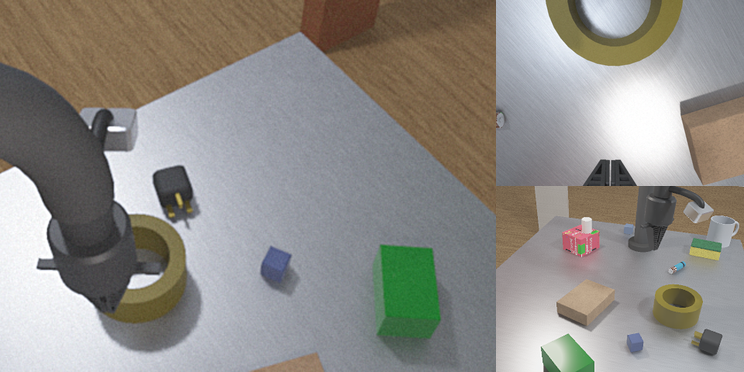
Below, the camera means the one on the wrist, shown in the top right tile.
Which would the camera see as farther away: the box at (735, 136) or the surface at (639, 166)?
The surface at (639, 166)
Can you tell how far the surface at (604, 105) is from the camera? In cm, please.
26 centimetres
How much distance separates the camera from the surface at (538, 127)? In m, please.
0.27 metres
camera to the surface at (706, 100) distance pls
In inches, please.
11 inches
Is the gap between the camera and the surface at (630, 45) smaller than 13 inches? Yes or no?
Yes
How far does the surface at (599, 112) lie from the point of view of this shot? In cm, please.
27 centimetres
